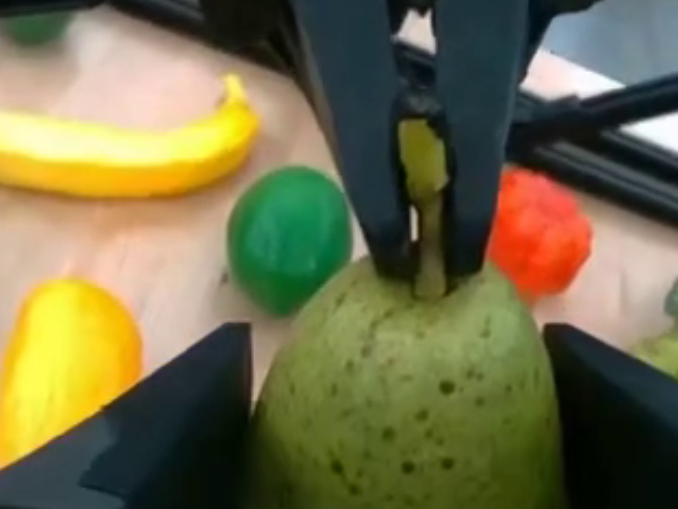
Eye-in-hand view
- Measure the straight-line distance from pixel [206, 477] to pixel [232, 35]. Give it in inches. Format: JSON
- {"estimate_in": 3.4}
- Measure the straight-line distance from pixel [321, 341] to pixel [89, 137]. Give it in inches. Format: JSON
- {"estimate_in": 13.0}
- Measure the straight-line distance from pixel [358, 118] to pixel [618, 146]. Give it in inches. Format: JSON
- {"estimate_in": 21.2}
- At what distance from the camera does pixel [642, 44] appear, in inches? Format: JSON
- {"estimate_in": 102.5}
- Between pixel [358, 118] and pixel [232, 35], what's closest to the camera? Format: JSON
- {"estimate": "pixel [358, 118]"}
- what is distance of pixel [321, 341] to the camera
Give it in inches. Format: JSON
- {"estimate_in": 3.4}
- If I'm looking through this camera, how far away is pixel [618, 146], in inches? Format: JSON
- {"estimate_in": 22.3}
